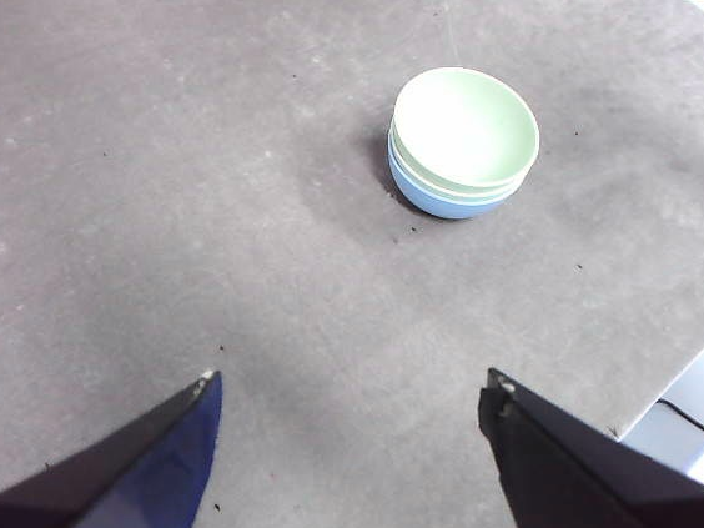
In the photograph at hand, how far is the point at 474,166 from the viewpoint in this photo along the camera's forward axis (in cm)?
58.7

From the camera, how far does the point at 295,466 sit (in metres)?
0.42

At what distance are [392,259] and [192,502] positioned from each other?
1.430 feet

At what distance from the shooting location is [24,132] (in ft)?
1.84

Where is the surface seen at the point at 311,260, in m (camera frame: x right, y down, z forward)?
(-0.038, -0.003, 0.526)

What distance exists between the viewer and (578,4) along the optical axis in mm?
823

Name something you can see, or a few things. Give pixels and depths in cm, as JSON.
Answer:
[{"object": "stacked bowls", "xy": [463, 142], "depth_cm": 60.2}]

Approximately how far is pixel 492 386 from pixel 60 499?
8.4 centimetres

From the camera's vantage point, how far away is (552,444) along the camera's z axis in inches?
3.75

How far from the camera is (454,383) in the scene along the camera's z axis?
1.567ft

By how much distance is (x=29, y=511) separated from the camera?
67 mm

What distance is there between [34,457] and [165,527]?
14.69 inches

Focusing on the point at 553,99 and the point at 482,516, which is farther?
the point at 553,99

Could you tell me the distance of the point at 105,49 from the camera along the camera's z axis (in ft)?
2.10

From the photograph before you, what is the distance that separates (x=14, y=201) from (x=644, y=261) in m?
0.61

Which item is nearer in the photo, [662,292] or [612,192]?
[662,292]

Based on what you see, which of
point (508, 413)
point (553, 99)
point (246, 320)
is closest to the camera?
point (508, 413)

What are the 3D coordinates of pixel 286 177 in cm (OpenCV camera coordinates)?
(-6.7, -8.8, 57.7)
